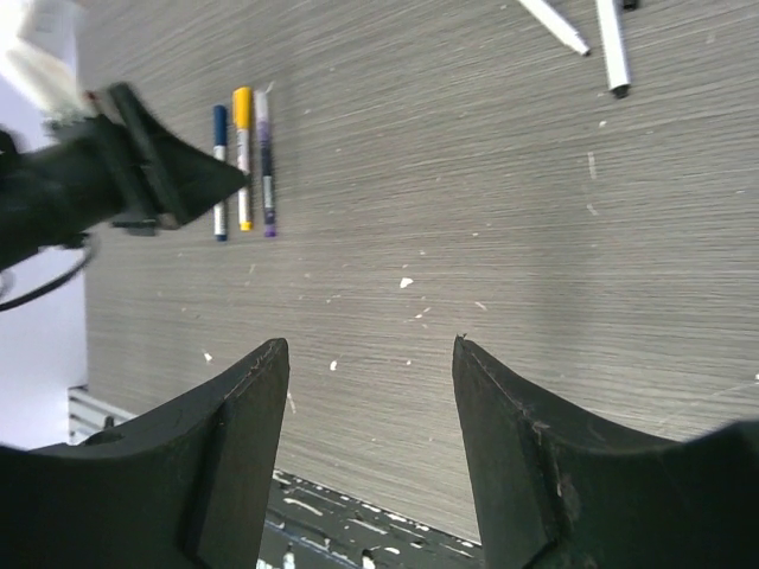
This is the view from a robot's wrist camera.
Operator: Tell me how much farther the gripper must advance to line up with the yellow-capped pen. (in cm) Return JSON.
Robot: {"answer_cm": 35.5}
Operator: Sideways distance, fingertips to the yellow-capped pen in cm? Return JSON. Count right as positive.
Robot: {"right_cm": -12.8}
